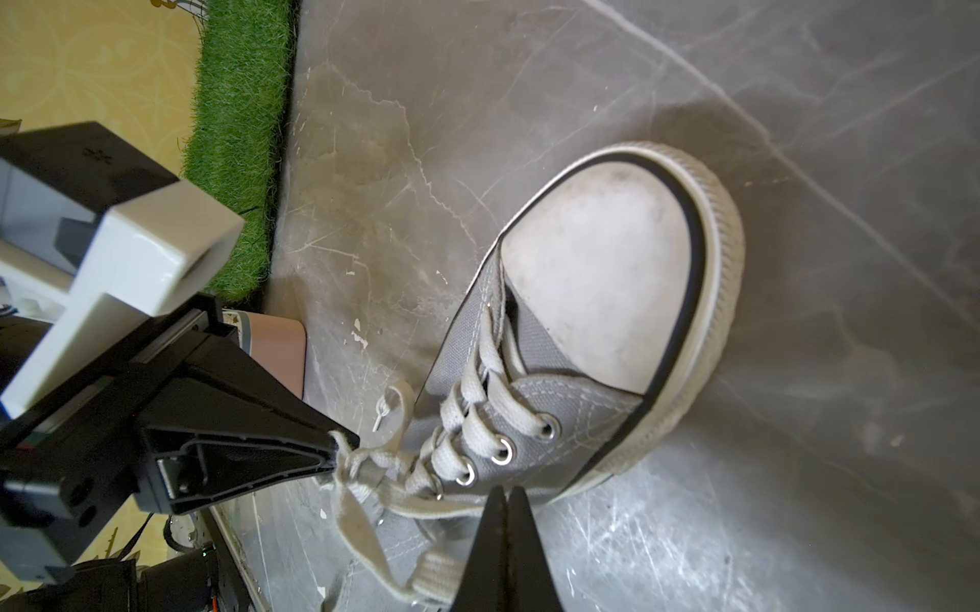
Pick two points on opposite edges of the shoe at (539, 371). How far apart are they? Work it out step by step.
Real size: about 8.7 cm
Edge pixels: (459, 307), (643, 455)
Apparent size = sqrt((643 - 459)^2 + (455 - 307)^2) = 236 px
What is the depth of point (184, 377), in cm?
14.8
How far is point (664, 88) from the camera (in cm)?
12.9
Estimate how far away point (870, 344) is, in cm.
9.4
